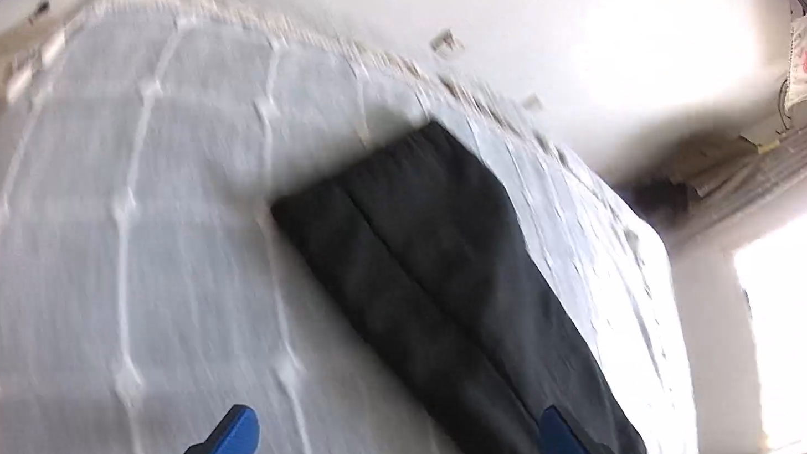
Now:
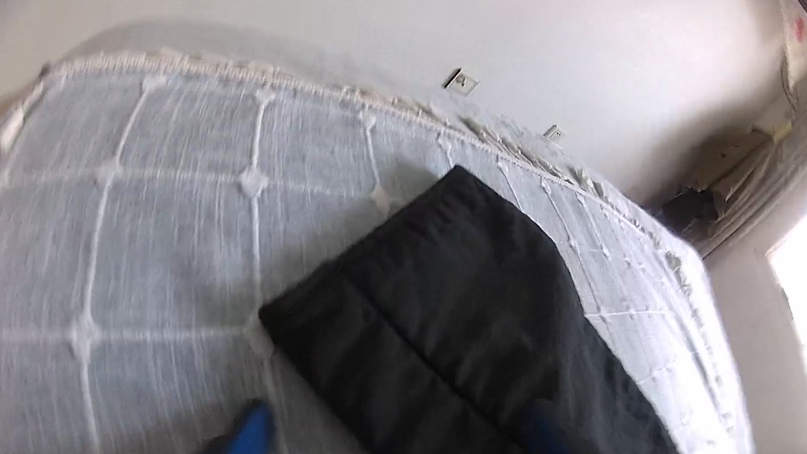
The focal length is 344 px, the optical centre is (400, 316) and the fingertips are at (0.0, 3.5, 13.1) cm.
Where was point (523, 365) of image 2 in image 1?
[465, 270]
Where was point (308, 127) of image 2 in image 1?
[312, 72]
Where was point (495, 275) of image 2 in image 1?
[451, 203]
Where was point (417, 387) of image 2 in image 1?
[384, 271]
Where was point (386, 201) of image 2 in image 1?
[371, 140]
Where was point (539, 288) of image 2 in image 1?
[486, 219]
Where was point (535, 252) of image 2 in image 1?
[487, 193]
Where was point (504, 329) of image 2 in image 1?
[453, 243]
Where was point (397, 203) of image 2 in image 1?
[379, 143]
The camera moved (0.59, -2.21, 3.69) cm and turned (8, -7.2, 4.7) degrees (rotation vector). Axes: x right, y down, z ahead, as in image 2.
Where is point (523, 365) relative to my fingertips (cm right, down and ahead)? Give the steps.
Same point in image 1: (465, 270)
Lens distortion: small
With the camera's turn undone = (465, 270) rotated by (-8, 7.2, -4.7) degrees = (508, 311)
Disparity in y = 311 - 365 = -54 px
Pixels from centre = 311 - 316 = -5 px
Depth = (focal length * move down - pixels from centre * move ahead) / disparity = (344 * (-2.21) - (-5) * 3.69) / (-54) = (-760.24 - (-18.45)) / (-54) = -741.79 / (-54) = 13.7 cm
Right of the camera ≈ 5.2 cm
Down from the camera ≈ 2.1 cm
From the fingertips = (right, down, depth) - fingertips = (5.2, 2.1, 13.7) - (0.0, 3.5, 13.1) = (5.2, -1.4, 0.6) cm
Between the fingers? no
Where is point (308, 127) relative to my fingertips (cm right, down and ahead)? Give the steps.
Same point in image 1: (312, 72)
Lens distortion: too large to triangulate
Depth ≈ 15.7 cm
Right of the camera ≈ -4.8 cm
Down from the camera ≈ -10.0 cm
From the fingertips = (right, down, depth) - fingertips = (-4.8, -10.0, 15.7) - (0.0, 3.5, 13.1) = (-4.8, -13.5, 2.6) cm
Between the fingers? no
